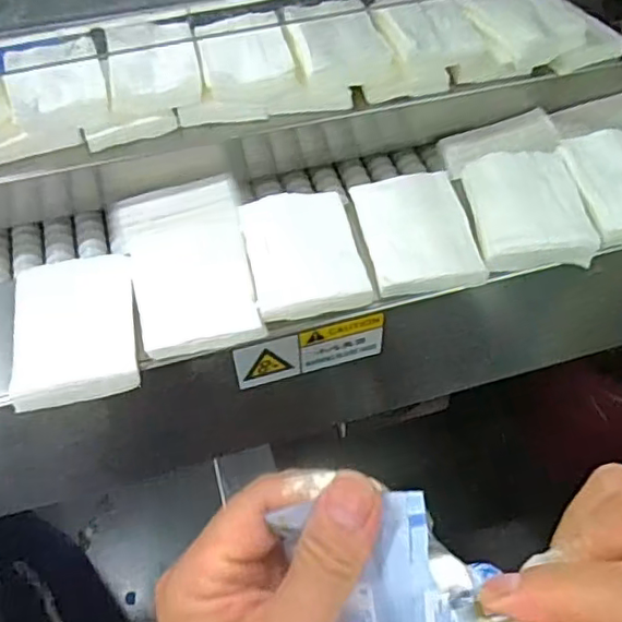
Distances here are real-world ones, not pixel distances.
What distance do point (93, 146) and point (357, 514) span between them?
15.79 inches

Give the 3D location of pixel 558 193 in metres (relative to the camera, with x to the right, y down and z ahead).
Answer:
(0.172, -0.082, 0.457)

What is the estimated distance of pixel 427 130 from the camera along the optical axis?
635 millimetres

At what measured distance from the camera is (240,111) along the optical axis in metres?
0.53

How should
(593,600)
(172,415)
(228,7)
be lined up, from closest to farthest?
(593,600) → (228,7) → (172,415)

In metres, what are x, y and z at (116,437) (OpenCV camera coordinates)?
(-0.293, 0.190, 0.986)

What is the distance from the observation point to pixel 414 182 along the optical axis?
462 mm

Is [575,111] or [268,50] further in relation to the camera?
[575,111]

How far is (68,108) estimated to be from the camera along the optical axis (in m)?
0.51

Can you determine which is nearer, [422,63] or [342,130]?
[422,63]

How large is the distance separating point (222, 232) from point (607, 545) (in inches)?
12.28

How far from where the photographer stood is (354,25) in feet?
1.79

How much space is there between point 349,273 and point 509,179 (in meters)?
0.14

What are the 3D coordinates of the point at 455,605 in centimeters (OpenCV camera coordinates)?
(5.1, 10.5, 23.3)

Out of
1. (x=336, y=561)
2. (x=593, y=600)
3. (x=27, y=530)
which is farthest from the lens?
(x=27, y=530)

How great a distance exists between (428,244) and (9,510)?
72.7 centimetres

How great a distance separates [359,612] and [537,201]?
1.020 feet

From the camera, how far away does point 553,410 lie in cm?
109.6

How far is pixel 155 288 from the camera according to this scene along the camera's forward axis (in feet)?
1.38

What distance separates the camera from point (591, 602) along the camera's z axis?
0.661 ft

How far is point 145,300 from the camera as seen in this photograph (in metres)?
0.41

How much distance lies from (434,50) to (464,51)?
0.103ft
